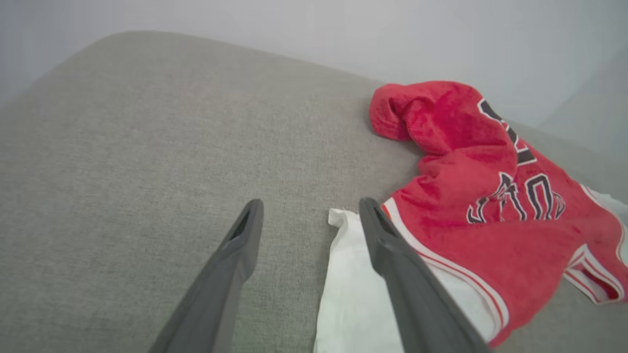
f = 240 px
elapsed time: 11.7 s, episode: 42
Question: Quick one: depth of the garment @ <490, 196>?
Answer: 21.6 cm

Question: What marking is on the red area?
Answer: Dark lettering with white outlines

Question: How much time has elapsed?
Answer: The elapsed time is 11.7 s.

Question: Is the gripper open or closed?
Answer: The gripper is open.

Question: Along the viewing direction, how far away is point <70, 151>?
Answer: 19.2 cm

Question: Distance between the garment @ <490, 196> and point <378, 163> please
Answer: 10.6 cm

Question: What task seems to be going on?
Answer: The robot seems to be handling a piece of clothing, perhaps to fold or straighten it.

